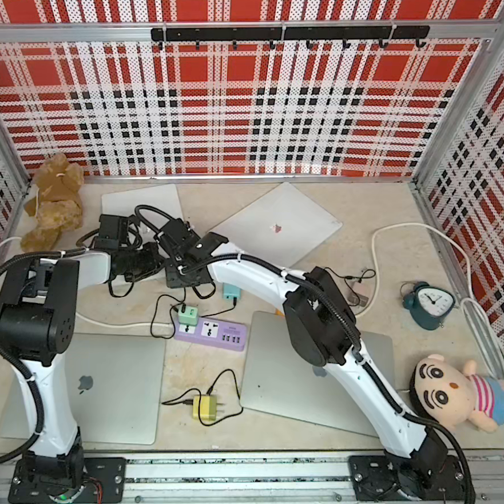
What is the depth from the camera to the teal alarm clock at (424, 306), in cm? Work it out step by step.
Real span ≈ 10.0 cm
Edges: (420, 327), (429, 285)
Apparent span = √((429 − 420)² + (327 − 285)²) = 43 px
Focal length ≈ 420 px
Distance = focal length × real span / apparent span = 420 × 10.0 / 43 = 97.7 cm
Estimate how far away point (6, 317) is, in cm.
54.5
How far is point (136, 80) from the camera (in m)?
1.032
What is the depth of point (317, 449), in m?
0.793
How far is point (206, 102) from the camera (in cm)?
109.3
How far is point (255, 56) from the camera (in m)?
0.985
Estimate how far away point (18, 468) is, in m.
0.761
